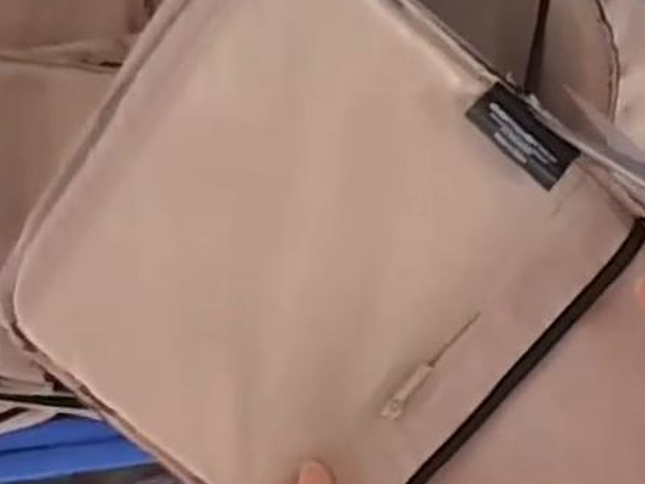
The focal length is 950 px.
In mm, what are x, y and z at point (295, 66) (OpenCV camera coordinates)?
(-13, -89, 492)

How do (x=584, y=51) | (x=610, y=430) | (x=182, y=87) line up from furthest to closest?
1. (x=584, y=51)
2. (x=182, y=87)
3. (x=610, y=430)

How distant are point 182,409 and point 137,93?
17.3 cm

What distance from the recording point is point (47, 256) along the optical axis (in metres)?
0.543

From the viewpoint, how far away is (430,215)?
19.22 inches

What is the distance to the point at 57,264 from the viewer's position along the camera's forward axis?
1.771ft

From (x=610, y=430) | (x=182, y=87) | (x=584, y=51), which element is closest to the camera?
(x=610, y=430)

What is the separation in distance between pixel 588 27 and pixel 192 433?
0.338m

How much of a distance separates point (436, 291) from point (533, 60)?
232 mm

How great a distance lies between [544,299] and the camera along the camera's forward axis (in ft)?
1.557

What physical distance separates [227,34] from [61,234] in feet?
0.471

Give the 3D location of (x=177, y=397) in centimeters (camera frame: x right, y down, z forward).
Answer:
(-7.9, 8.6, 53.0)

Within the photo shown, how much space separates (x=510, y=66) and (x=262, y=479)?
34.2cm

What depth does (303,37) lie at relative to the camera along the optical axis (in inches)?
19.26

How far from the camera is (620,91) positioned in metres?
0.570

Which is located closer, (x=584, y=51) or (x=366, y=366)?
(x=366, y=366)

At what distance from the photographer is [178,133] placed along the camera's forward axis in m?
0.513

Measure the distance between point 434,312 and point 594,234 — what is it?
0.309 feet

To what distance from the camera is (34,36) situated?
2.687 ft

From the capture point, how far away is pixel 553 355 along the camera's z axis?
477mm

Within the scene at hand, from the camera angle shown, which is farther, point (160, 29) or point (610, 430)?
point (160, 29)

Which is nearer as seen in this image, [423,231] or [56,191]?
[423,231]

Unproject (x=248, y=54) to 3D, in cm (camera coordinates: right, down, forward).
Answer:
(-3.7, -9.6, 50.0)
